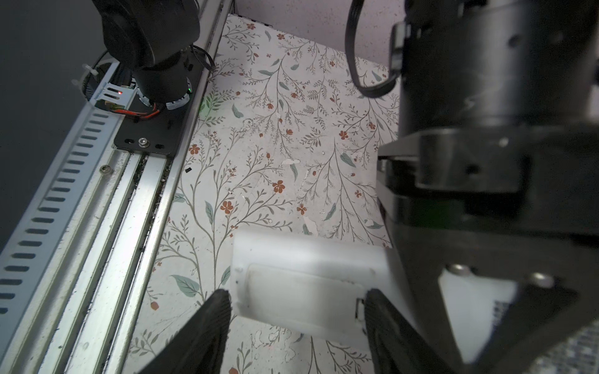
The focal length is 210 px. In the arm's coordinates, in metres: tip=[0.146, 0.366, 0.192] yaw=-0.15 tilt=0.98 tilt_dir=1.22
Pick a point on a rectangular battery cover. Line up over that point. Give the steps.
Rectangular battery cover: pixel (301, 288)
Going straight down, the gripper lands at: (289, 300)
Error right in the picture ≈ 0.004 m
Error up in the picture ≈ 0.005 m
Picture right, in the arm's axes = (cos(yaw), sin(yaw)) = (cos(-0.15), sin(-0.15)) = (0.989, -0.149)
Picture up, in the arm's axes = (-sin(yaw), cos(yaw)) = (0.149, 0.989)
Move = error right * picture right + error up * picture up = 0.004 * (0.989, -0.149) + 0.005 * (0.149, 0.989) = (0.005, 0.004) m
Goal = tip + move = (0.146, 0.366) + (0.005, 0.004) = (0.151, 0.370) m
Distance to move = sqrt(0.005^2 + 0.004^2) = 0.006 m
Lined up already (within 0.02 m)? 0.006 < 0.02, so yes
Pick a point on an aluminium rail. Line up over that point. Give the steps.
Aluminium rail: pixel (129, 210)
Going straight down, the gripper lands at: (289, 300)
Error right in the picture ≈ -0.151 m
Error up in the picture ≈ 0.088 m
Picture right, in the arm's axes = (cos(yaw), sin(yaw)) = (cos(-0.15), sin(-0.15)) = (0.989, -0.149)
Picture up, in the arm's axes = (-sin(yaw), cos(yaw)) = (0.149, 0.989)
Move = error right * picture right + error up * picture up = -0.151 * (0.989, -0.149) + 0.088 * (0.149, 0.989) = (-0.136, 0.110) m
Goal = tip + move = (0.146, 0.366) + (-0.136, 0.110) = (0.010, 0.476) m
Distance to move = sqrt((-0.136)^2 + 0.110^2) = 0.175 m
Lined up already (within 0.02 m)? 0.175 >= 0.02, so no
